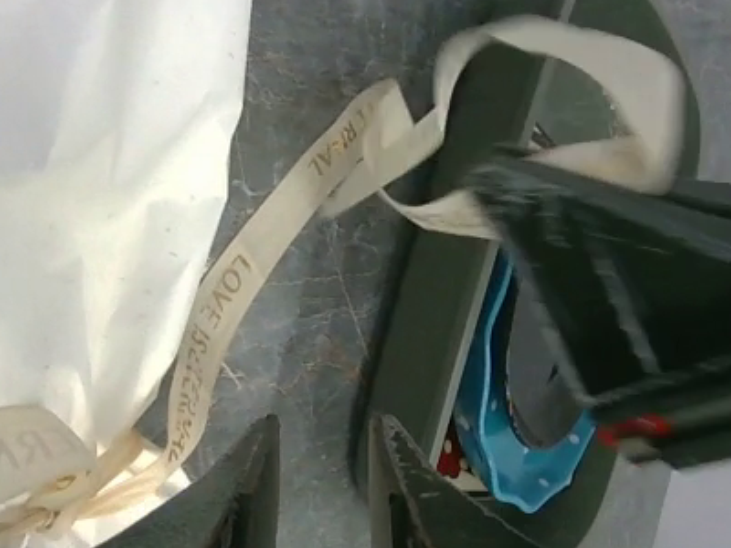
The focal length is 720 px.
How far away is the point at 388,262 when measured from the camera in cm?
38.8

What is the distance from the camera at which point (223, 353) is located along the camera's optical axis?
0.304m

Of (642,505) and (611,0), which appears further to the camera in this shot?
(642,505)

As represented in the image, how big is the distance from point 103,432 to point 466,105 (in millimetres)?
262

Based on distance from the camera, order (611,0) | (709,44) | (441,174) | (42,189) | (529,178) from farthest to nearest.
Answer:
(709,44) > (611,0) > (441,174) > (529,178) > (42,189)

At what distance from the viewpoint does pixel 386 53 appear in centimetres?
36.2

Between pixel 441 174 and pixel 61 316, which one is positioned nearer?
pixel 61 316

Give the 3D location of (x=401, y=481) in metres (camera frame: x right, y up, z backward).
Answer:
(0.005, -0.030, -0.101)

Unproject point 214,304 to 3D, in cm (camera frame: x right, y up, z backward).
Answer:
(-6.3, -1.3, -29.8)

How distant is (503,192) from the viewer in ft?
0.690

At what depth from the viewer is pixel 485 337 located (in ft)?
1.153

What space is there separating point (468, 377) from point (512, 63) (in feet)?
0.524

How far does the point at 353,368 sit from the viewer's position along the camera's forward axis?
37.8 centimetres

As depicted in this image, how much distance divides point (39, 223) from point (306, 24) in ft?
0.582

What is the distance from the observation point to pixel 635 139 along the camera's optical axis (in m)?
0.214

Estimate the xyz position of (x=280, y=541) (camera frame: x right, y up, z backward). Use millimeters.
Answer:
(-43, -137, -355)

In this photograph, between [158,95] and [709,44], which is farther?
[709,44]

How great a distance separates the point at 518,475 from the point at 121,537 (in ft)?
1.210

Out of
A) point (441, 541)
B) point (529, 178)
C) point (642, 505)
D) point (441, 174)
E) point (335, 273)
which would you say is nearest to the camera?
point (441, 541)

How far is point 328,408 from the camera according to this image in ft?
1.210

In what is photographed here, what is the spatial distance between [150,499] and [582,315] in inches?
5.88

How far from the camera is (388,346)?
380mm

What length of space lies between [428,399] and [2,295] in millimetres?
214
